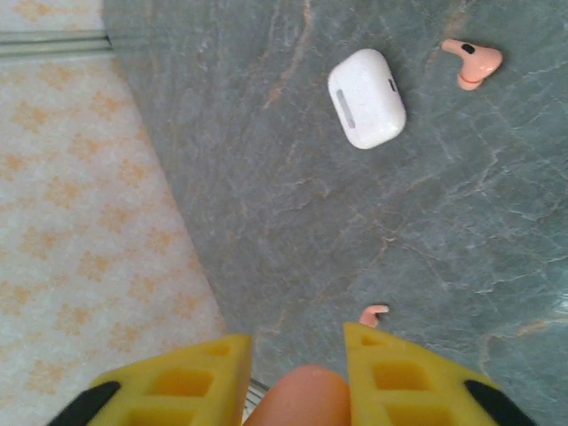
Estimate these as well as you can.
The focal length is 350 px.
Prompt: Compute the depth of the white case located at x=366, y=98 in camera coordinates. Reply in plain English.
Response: It's 8.5 inches away.

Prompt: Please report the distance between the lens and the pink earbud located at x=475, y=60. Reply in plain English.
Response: The camera is 6.7 inches from the pink earbud located at x=475, y=60.

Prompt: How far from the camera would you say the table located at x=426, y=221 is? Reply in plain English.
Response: The camera is 9.3 inches from the table located at x=426, y=221.

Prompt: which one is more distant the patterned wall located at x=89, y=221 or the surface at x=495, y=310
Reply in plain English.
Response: The patterned wall located at x=89, y=221 is further.

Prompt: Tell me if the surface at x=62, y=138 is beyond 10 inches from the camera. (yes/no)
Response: Yes.

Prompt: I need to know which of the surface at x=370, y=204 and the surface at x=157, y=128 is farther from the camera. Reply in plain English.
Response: The farther one is the surface at x=157, y=128.

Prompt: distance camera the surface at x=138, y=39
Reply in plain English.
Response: 20.0 inches or so.

